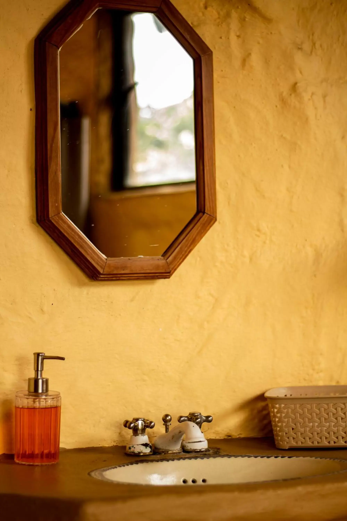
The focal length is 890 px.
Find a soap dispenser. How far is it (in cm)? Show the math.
Pixel: (37, 419)
Endpoints: (35, 464), (40, 352)
Size in pixels = sqrt((40 - 35)**2 + (464 - 352)**2) = 112 px
Physical size ~ 18.4 cm
Distance = focal length * physical size / size in pixels = 890 * 18.4 / 112 = 146.2 cm
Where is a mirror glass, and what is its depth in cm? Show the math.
Pixel: (128, 134)
Endpoints: (122, 11), (134, 255)
Size in pixels = sqrt((134 - 122)**2 + (255 - 11)**2) = 244 px
Physical size ~ 44.4 cm
Distance = focal length * physical size / size in pixels = 890 * 44.4 / 244 = 162.0 cm
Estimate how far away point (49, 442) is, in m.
1.467
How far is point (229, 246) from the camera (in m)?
1.672
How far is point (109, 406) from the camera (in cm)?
158.5
